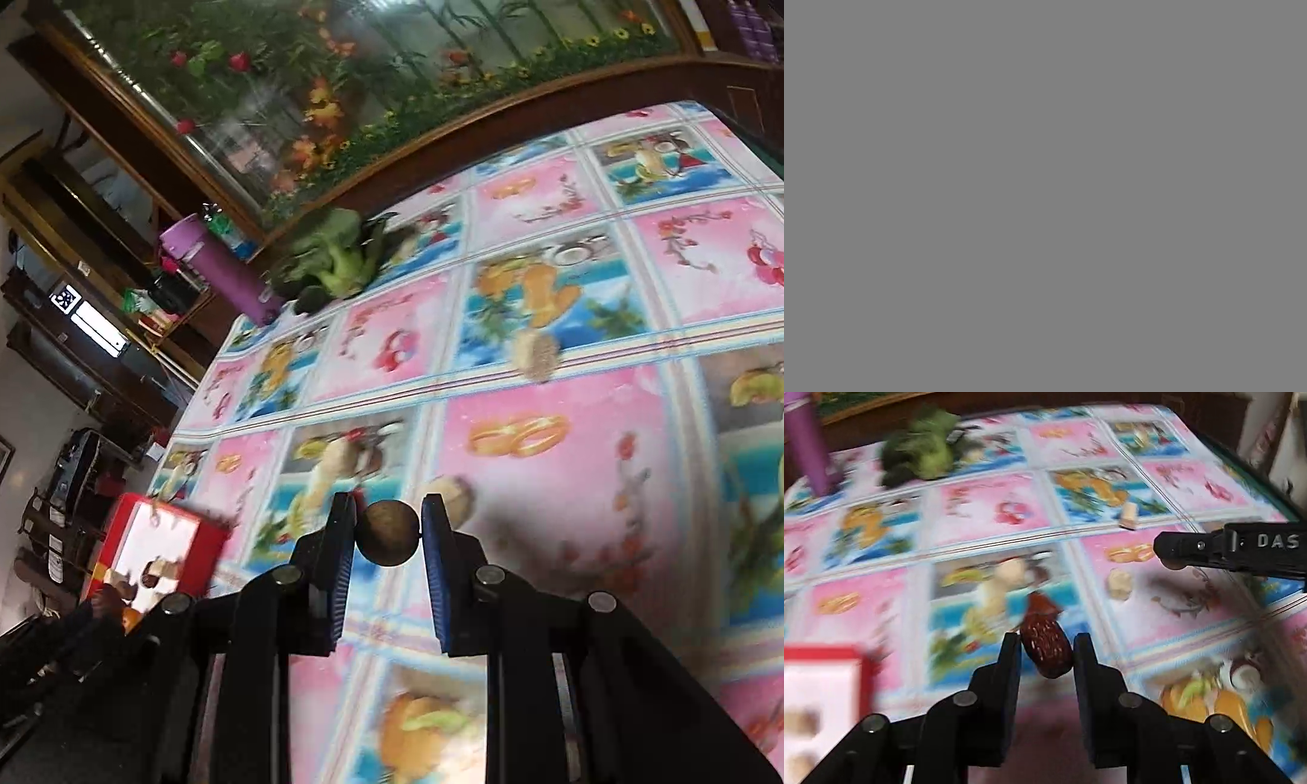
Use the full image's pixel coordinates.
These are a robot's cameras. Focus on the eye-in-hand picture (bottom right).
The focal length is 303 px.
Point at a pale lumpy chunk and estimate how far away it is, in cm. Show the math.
Pixel: (1121, 584)
Edges: (1120, 568), (1120, 599)
Apparent size = 599 − 568 = 31 px
Physical size ≈ 2.6 cm
Depth = focal length × physical size / apparent size = 303 × 2.6 / 31 = 25.4 cm
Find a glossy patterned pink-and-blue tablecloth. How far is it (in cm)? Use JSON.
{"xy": [999, 519], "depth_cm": 31.6}
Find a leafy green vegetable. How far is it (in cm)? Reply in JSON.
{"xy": [923, 450], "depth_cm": 34.7}
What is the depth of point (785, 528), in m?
0.33
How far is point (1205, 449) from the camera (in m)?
0.47
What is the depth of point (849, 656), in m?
0.18
